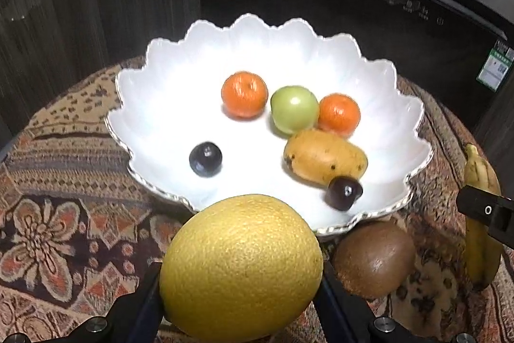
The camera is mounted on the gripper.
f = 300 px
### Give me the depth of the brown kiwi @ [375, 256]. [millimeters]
182 millimeters

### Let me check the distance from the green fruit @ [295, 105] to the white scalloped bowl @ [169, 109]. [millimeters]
121 millimeters

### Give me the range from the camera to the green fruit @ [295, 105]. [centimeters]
25.7 centimeters

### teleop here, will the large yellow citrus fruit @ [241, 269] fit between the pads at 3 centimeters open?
No

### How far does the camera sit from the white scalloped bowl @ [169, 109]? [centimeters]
27.9 centimeters

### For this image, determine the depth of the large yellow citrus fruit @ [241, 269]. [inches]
3.5 inches

